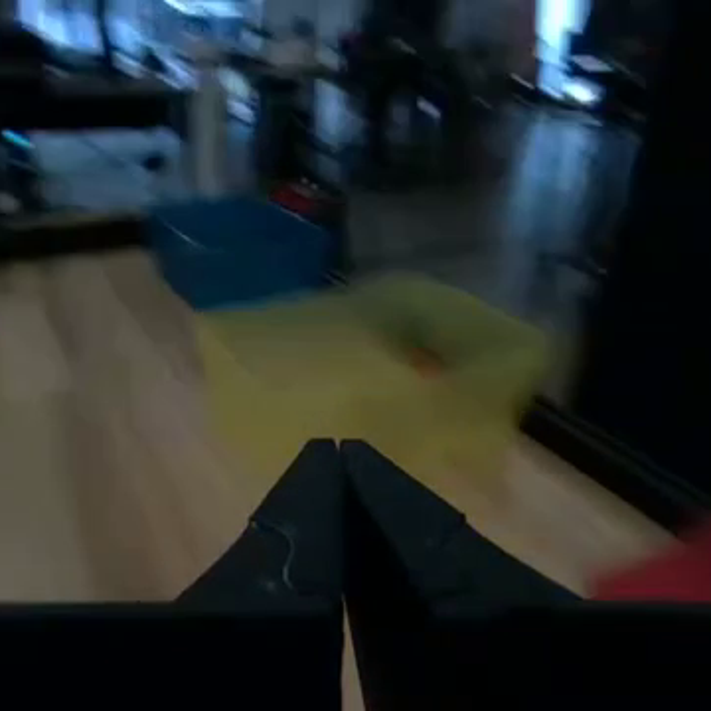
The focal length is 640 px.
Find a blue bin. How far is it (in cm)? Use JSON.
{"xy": [241, 255], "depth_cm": 53.3}
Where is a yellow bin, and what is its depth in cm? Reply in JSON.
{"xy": [382, 362], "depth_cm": 47.1}
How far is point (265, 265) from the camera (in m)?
0.545
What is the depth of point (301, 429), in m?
0.318
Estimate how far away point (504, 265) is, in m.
3.136
